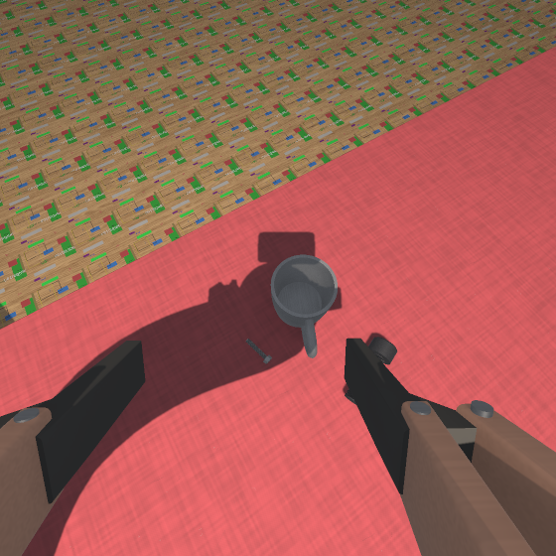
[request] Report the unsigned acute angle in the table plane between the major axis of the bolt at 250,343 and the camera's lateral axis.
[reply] 42°
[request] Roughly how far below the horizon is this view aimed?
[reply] 68°
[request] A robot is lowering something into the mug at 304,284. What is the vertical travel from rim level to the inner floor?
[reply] 6.8 cm
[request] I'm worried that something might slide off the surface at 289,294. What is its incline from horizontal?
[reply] 0°
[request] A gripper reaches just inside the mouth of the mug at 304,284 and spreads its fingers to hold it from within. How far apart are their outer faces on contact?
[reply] 6.8 cm
